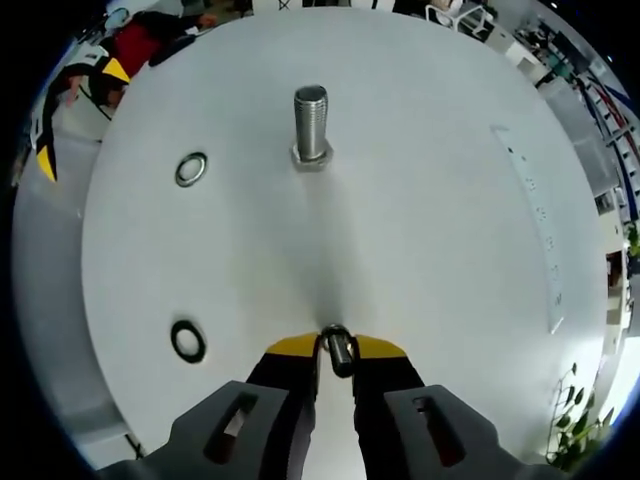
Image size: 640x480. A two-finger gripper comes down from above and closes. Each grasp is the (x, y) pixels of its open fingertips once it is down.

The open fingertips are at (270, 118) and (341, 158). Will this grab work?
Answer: Yes

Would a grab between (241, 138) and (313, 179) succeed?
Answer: No

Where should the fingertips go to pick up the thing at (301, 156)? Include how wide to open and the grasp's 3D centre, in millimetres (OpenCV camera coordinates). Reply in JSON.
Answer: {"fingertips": [[285, 153], [340, 111]], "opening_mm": 52, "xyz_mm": [-8, -73, 122]}

